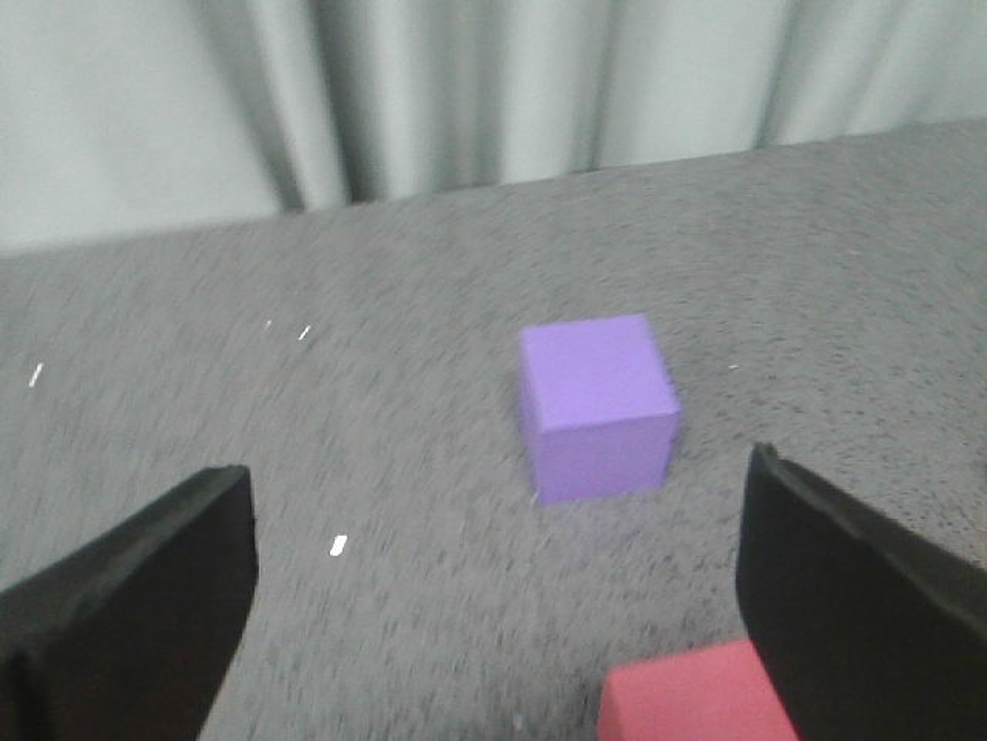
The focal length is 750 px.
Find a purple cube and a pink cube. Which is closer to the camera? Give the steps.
Purple cube: pixel (602, 409), depth ≈ 32.6 cm
Pink cube: pixel (711, 693), depth ≈ 24.6 cm
Depths: 24.6 < 32.6
Closer: pink cube
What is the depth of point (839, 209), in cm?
51.4
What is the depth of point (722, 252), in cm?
48.6
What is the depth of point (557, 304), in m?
0.457
